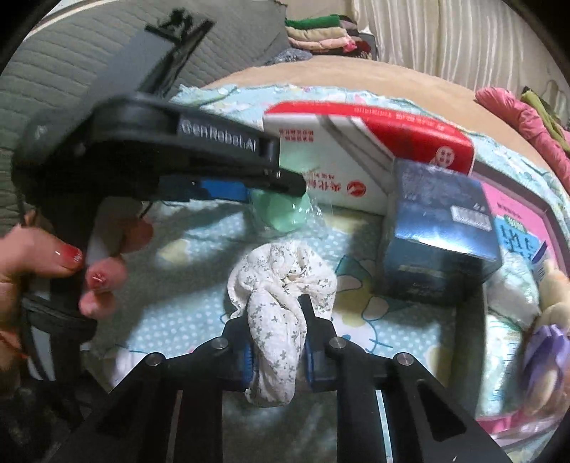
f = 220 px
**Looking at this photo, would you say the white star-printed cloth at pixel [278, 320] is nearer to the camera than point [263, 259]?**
Yes.

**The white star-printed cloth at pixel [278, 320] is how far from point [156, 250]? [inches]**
Around 5.4 inches.

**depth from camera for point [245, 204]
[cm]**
Around 19.4 centimeters.

